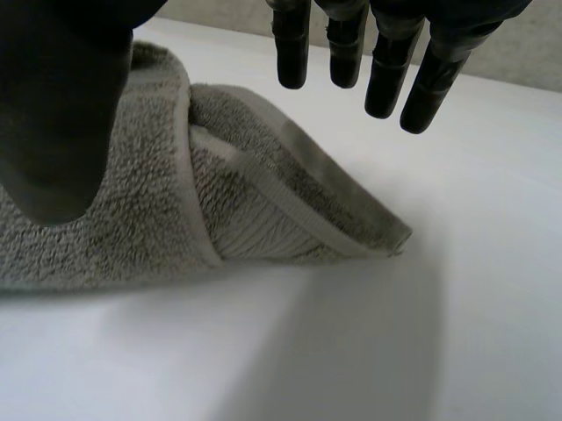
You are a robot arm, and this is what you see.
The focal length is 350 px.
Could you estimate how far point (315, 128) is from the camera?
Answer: I'd estimate 31.8 cm.
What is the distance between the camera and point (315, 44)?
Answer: It's roughly 66.6 cm from the lens.
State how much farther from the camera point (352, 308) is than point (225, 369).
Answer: My estimate is 2.4 cm.
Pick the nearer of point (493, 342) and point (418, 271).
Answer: That's point (493, 342).
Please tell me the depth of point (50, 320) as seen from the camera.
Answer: About 13.7 cm.
